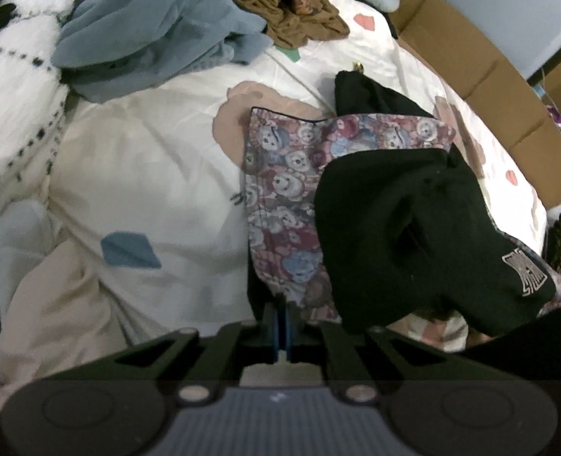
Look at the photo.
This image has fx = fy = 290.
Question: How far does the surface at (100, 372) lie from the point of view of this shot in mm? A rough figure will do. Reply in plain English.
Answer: Looks like 58 mm.

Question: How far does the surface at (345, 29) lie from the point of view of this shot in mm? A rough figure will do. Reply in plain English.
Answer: Looks like 495 mm.

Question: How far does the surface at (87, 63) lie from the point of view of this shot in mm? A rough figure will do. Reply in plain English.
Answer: Looks like 209 mm.

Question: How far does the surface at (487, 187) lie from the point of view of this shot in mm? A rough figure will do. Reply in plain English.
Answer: Looks like 474 mm.

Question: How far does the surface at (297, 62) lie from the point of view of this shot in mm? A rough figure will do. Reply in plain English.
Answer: Looks like 432 mm.

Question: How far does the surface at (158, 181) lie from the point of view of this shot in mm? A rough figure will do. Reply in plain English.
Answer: Looks like 288 mm.

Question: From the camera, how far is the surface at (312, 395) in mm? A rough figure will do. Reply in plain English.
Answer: I'd estimate 56 mm.

